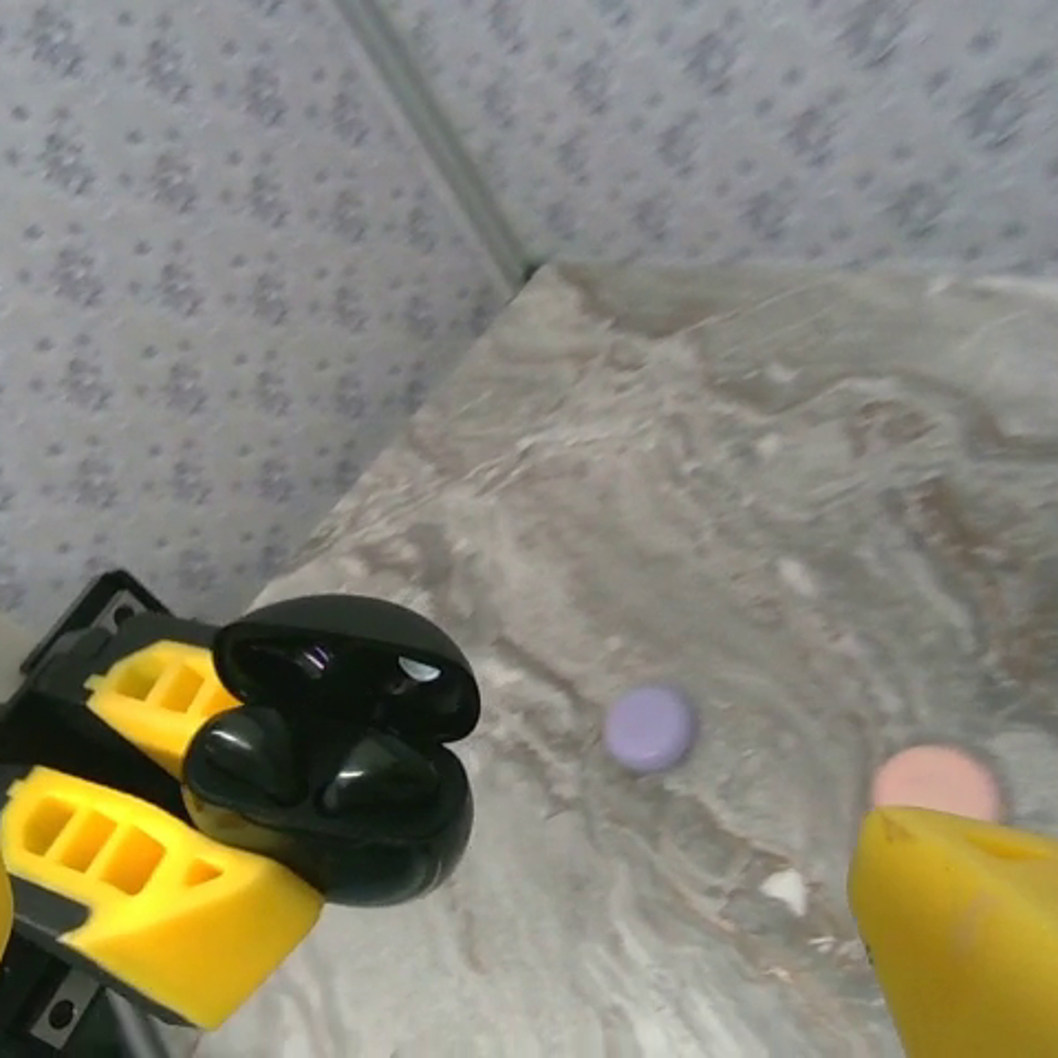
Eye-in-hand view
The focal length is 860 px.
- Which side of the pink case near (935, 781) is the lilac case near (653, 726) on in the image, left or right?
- Left.
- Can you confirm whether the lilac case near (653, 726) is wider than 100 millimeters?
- No.
